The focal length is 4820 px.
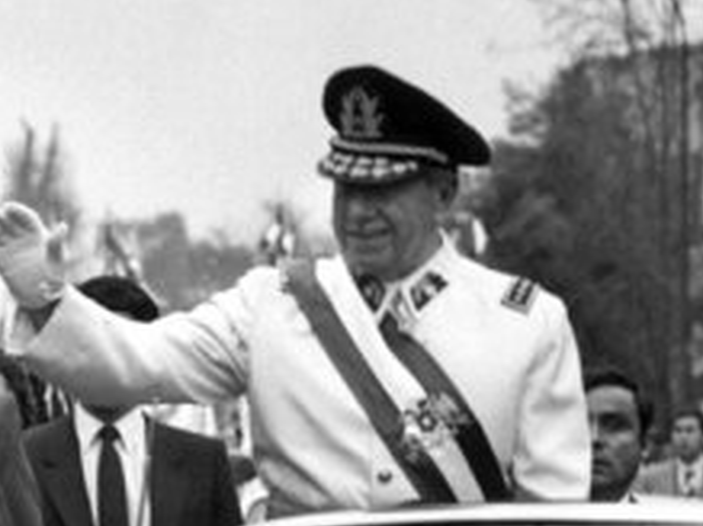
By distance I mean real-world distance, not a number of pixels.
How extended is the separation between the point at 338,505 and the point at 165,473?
10.9ft

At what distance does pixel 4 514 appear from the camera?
8663 millimetres

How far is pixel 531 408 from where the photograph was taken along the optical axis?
9.83 metres

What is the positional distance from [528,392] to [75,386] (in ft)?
3.05

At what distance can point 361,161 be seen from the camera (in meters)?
9.83

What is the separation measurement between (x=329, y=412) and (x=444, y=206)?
62 centimetres

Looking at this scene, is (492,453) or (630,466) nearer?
(492,453)

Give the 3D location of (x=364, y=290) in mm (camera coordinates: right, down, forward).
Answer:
(26, 56, 9819)

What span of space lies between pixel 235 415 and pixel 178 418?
7957 millimetres

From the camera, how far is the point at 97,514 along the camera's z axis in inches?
516

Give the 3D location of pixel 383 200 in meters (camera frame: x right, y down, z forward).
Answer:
(0.07, -0.13, 9.88)

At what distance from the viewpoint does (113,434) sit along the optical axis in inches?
519

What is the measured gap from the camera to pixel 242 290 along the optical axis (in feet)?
32.6

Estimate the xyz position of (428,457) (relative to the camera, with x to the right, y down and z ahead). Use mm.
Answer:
(154, 389, 9659)

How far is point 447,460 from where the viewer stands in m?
9.67

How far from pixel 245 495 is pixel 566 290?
55.5 metres

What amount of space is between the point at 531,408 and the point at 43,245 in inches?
44.3

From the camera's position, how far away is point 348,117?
9.88 metres

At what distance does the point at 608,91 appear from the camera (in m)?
70.7

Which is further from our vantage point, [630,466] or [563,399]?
[630,466]
